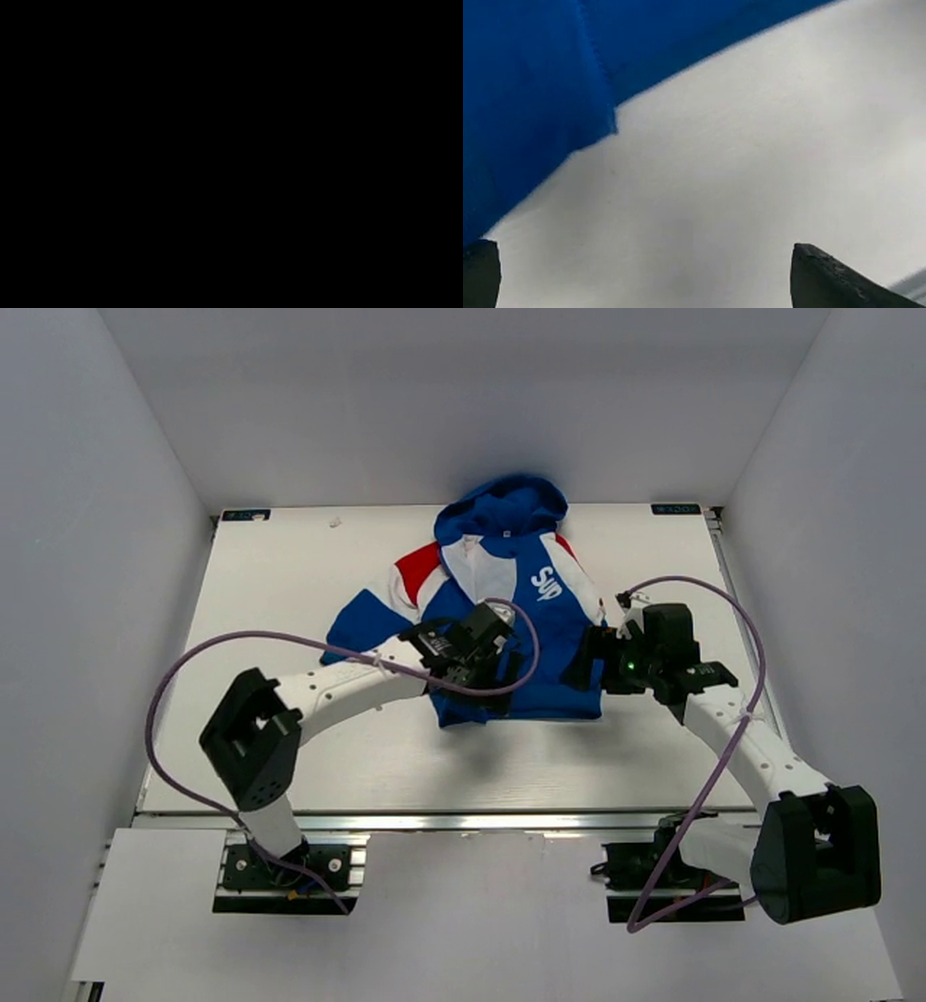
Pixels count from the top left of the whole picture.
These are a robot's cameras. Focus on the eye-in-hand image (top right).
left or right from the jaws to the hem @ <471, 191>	Left.
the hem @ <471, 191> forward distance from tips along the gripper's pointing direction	1.4 inches.
